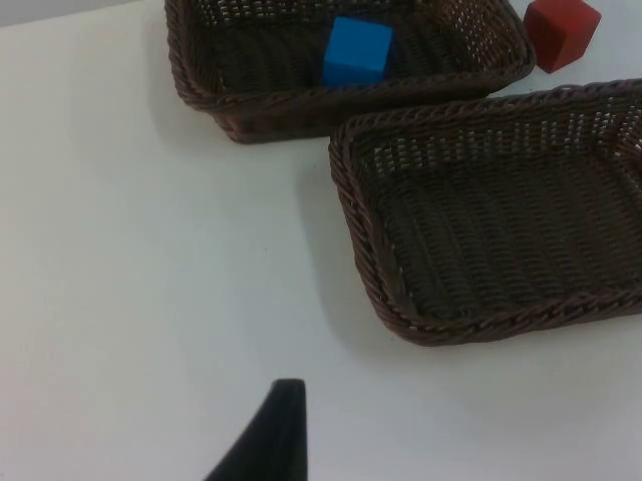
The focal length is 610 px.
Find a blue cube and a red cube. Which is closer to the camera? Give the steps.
Blue cube: pixel (359, 44), depth ≈ 50.2 cm
Red cube: pixel (560, 25), depth ≈ 56.0 cm
Comparison: 50.2 < 56.0
Closer to the camera: blue cube
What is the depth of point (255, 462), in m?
0.084
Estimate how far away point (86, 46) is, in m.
0.585
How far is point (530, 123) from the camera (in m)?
0.490
